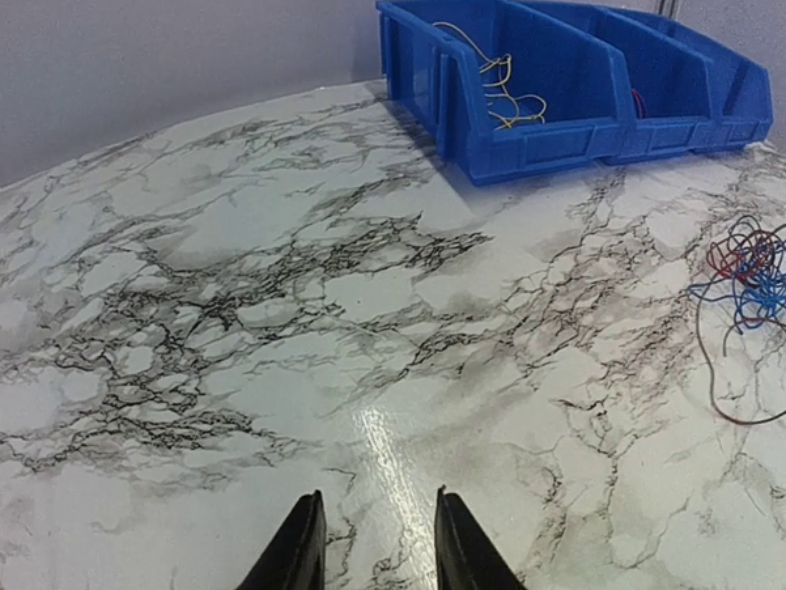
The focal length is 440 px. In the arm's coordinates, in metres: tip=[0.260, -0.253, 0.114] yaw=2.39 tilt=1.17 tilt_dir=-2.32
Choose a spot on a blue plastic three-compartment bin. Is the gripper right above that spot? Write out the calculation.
Blue plastic three-compartment bin: at (583, 54)
Spot straight below the gripper: (385, 563)
Gap right in the picture ≈ 0.188 m
Gap up in the picture ≈ 0.350 m
Picture right, in the arm's axes = (cos(yaw), sin(yaw)) = (cos(2.39), sin(2.39)) = (-0.731, 0.683)
Picture up, in the arm's axes = (-sin(yaw), cos(yaw)) = (-0.683, -0.731)
Move = gap right · picture right + gap up · picture up = 0.188 · (-0.731, 0.683) + 0.350 · (-0.683, -0.731) = (-0.376, -0.127) m
Goal = tip + move = (0.260, -0.253) + (-0.376, -0.127) = (-0.116, -0.380) m
Length of the move = √((-0.376)² + (-0.127)²) = 0.397 m
Lined up (within 0.02 m)? 0.397 ≥ 0.02, so no
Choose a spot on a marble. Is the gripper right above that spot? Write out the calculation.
Marble: at (243, 309)
Spot straight below the gripper: (385, 563)
Gap right in the picture ≈ -0.088 m
Gap up in the picture ≈ 0.151 m
Picture right, in the arm's axes = (cos(yaw), sin(yaw)) = (cos(2.39), sin(2.39)) = (-0.731, 0.683)
Picture up, in the arm's axes = (-sin(yaw), cos(yaw)) = (-0.683, -0.731)
Move = gap right · picture right + gap up · picture up = -0.088 · (-0.731, 0.683) + 0.151 · (-0.683, -0.731) = (-0.039, -0.170) m
Goal = tip + move = (0.260, -0.253) + (-0.039, -0.170) = (0.221, -0.423) m
Length of the move = √((-0.039)² + (-0.170)²) = 0.174 m
Lined up (within 0.02 m)? 0.174 ≥ 0.02, so no
